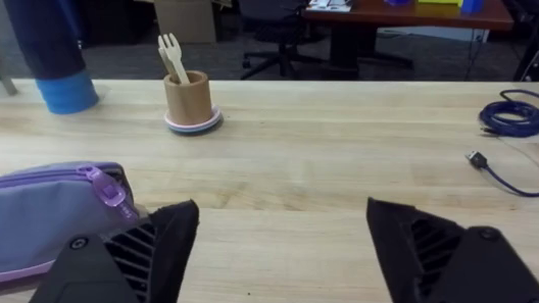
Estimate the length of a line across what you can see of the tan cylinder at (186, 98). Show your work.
Physical size ~ 5.5 cm
Edge pixels: (167, 101), (209, 95)
Size in the image = sqrt((209 - 167)**2 + (101 - 95)**2) = 42 px
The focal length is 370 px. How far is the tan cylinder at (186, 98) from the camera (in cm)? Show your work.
Depth = focal length * physical size / size in the image = 370 * 5.5 / 42 = 48.5 cm
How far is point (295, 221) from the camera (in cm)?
39.0
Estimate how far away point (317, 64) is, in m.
2.723
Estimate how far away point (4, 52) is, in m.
0.594
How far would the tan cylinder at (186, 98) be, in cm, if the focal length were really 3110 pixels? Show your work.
Depth = focal length * physical size / size in the image = 3110 * 5.5 / 42 = 407.3 cm
